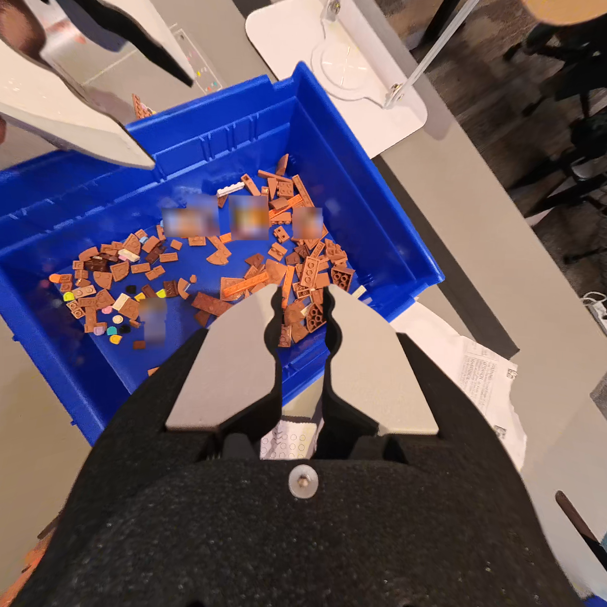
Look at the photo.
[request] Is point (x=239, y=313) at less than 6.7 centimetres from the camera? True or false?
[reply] false
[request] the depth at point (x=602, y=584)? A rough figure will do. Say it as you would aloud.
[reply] forty-one centimetres
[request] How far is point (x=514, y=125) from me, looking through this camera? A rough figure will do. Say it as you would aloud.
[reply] one hundred fifty-seven centimetres
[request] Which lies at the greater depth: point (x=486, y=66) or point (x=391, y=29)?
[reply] point (x=486, y=66)
